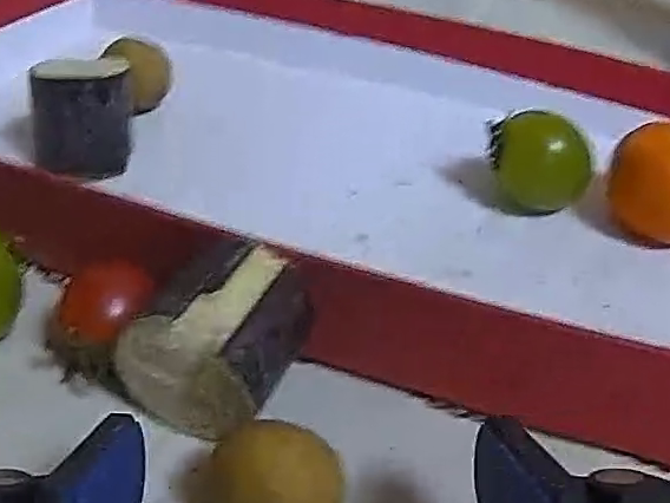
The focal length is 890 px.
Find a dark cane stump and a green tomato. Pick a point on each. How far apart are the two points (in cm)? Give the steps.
Dark cane stump: at (80, 117), depth ~ 27.2 cm
Green tomato: at (540, 159), depth ~ 27.7 cm
Difference across the image ~ 14.7 cm
Depth difference = 27.7 - 27.2 = 0.5 cm
Distance = sqrt(difference across the image**2 + depth difference**2) = sqrt(14.7**2 + 0.5**2) = 14.7 cm
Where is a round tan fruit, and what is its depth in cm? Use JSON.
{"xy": [276, 484], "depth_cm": 15.8}
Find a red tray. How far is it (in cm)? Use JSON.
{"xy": [556, 370], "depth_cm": 18.8}
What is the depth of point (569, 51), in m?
0.343
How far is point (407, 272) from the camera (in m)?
0.256
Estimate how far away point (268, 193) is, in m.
0.287
